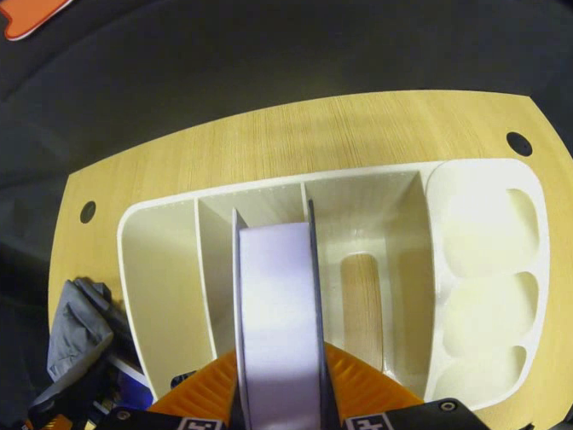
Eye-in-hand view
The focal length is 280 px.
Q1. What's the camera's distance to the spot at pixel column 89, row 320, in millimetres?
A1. Close to 351 millimetres.

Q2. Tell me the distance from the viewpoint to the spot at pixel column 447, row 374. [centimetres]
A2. It's about 13.6 centimetres away.

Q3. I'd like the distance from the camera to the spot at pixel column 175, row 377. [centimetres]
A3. Roughly 23.3 centimetres.

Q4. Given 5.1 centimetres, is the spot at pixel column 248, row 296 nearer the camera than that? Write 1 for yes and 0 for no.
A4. 0

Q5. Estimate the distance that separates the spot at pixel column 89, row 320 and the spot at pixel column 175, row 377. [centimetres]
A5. approx 25.1 centimetres

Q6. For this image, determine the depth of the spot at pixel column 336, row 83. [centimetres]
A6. I'd estimate 39.9 centimetres.

